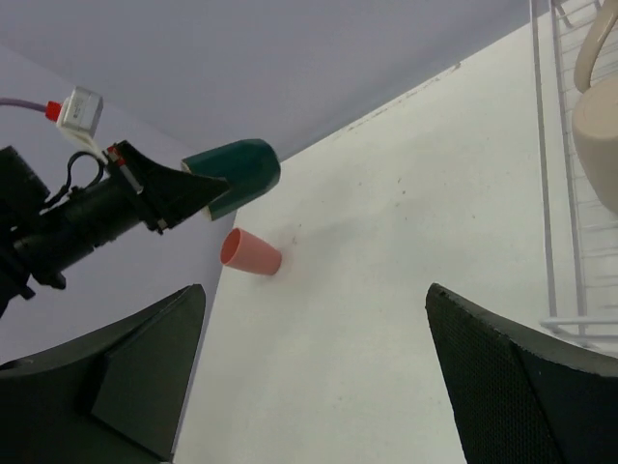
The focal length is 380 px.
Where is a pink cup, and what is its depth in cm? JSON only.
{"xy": [245, 251], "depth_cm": 71.3}
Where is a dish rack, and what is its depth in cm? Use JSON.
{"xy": [580, 227], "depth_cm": 37.1}
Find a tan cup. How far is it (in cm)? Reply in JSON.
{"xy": [595, 113], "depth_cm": 25.0}
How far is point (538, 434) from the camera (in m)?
0.07
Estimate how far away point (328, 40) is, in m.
0.64
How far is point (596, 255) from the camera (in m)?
0.35
